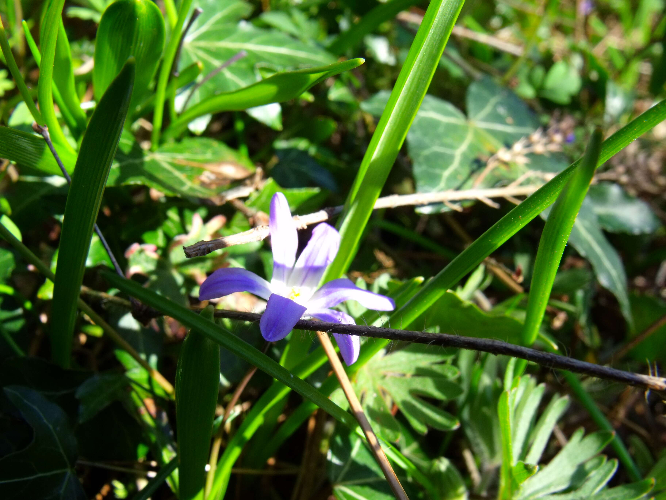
[request] From this vantage point, how far off is the flower petal at column 282, row 238 in cm?
[reply] Around 11.9 centimeters.
[request] Find the distance between the thin dark branch at column 68, row 181 and the blade of grass tip at column 85, row 207. Report lengths in cm.
[reply] Around 2.2 centimeters.
[request] What's nearer the camera in this picture, the thin dark branch at column 68, row 181 or the surface at column 247, row 256?
[reply] The thin dark branch at column 68, row 181.
[request] Kindly provide the distance between the dry brown stick at column 380, row 203 and the flower petal at column 282, row 238. Report lengths in cm.
[reply] Around 3.6 centimeters.
